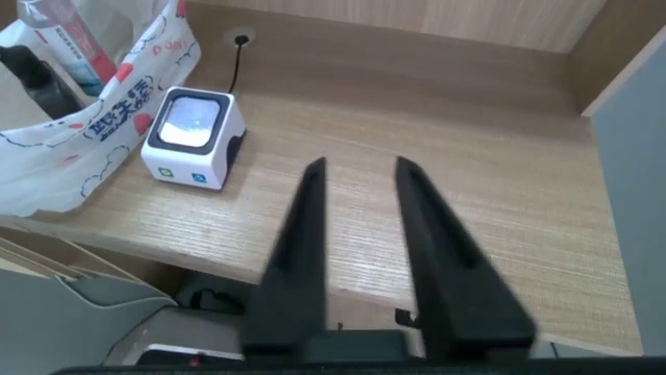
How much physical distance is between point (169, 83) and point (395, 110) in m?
0.327

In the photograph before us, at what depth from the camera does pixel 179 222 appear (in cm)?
38.8

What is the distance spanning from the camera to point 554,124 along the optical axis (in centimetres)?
47.7

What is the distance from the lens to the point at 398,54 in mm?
546

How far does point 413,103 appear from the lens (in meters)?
0.490

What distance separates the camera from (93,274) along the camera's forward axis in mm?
1022

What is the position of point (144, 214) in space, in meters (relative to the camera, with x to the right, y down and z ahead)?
(-0.217, 0.032, 0.393)

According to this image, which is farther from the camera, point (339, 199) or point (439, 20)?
point (439, 20)

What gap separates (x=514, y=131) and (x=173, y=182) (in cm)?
45.5

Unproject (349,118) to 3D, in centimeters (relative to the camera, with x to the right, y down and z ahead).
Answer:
(2.5, -9.4, 47.4)

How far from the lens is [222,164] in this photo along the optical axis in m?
0.404

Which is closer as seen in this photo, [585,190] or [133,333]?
[585,190]

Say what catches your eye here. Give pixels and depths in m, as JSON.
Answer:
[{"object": "scanner", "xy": [193, 135], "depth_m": 0.395}]

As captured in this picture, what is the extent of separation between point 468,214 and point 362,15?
1.248 feet

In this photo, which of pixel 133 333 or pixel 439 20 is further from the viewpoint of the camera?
pixel 133 333

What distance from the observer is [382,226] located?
0.393 m

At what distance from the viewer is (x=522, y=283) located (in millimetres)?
372

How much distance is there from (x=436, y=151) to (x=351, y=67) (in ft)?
0.637
